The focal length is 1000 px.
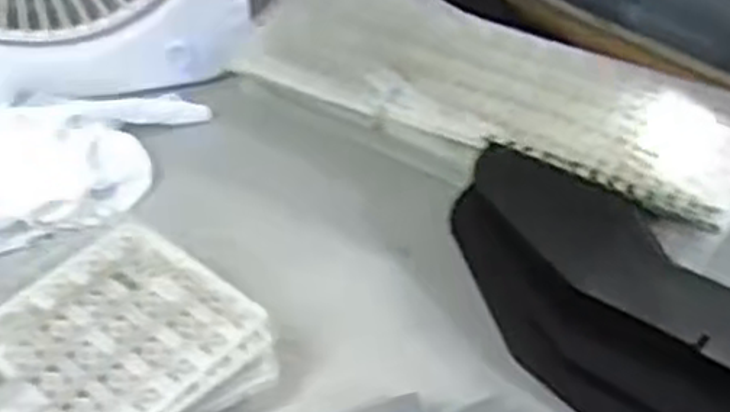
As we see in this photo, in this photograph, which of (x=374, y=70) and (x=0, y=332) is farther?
(x=374, y=70)

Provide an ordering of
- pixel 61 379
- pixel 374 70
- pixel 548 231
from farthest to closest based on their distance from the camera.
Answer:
pixel 374 70, pixel 548 231, pixel 61 379

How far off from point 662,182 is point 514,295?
0.256ft

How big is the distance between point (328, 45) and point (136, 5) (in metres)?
0.101

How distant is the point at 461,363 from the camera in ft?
1.295

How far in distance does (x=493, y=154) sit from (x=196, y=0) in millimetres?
185

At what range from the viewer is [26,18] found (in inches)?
19.92

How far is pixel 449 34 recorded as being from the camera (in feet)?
1.633

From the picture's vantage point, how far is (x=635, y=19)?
1.852 feet

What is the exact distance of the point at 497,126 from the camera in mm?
440

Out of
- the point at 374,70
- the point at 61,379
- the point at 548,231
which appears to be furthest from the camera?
the point at 374,70

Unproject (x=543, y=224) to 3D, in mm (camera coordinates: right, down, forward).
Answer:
(73, 7, 404)

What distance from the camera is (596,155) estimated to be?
42.0cm

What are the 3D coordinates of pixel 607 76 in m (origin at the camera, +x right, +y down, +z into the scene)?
(0.113, -0.060, 0.465)

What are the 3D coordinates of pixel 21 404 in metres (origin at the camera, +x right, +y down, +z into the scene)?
(-0.119, 0.068, 0.347)

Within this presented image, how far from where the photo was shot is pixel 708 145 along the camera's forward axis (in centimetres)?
42.8

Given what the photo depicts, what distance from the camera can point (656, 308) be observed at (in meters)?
0.372

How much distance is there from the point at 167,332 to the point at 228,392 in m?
0.032

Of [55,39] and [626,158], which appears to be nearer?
[626,158]

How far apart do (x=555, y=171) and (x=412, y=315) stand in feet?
0.280

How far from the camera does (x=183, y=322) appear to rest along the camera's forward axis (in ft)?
1.235

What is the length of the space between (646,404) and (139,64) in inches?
12.20
